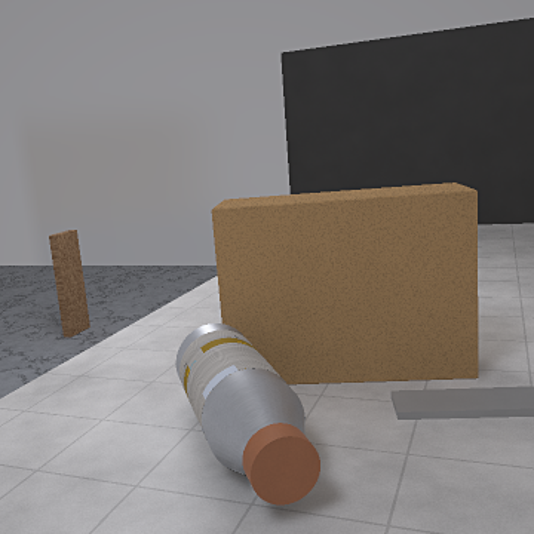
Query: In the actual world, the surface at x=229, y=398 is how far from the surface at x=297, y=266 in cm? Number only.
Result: 12.3
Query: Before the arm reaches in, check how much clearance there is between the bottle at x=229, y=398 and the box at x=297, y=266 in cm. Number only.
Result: 0.7
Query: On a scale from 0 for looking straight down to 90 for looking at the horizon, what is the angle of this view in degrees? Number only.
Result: 78
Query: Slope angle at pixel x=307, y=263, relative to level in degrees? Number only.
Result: 90
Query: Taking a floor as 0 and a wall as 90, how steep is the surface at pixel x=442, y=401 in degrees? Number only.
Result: 0
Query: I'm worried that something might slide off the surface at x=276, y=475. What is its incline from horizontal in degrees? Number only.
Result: 90
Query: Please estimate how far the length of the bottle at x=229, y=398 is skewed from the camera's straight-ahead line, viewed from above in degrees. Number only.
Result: 16
